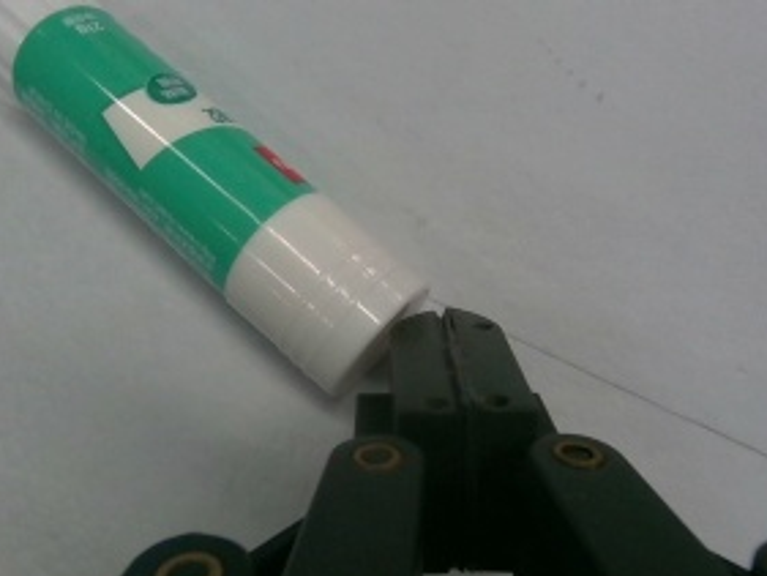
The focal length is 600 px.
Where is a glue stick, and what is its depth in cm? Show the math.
Pixel: (320, 290)
Endpoints: (142, 215), (231, 119)
Size in the image = √((231 − 142)² + (215 − 119)²) = 131 px
Real size ≈ 2.5 cm
Distance = focal length × real size ÷ size in the image = 600 × 2.5 ÷ 131 = 11.5 cm
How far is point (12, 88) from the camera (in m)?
0.119
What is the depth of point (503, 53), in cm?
13.0
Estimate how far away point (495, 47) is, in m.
0.130
